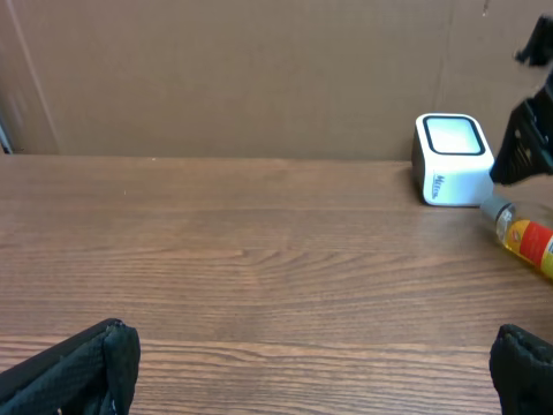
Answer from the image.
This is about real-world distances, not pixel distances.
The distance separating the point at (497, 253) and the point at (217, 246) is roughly 308 millimetres.
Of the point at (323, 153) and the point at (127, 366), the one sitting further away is the point at (323, 153).
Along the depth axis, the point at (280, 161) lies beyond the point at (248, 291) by 260 millimetres.
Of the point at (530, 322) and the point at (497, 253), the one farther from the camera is the point at (497, 253).
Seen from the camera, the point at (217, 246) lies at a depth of 423 millimetres.
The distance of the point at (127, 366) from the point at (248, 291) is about 262 millimetres.
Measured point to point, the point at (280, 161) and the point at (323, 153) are 79 millimetres apart.
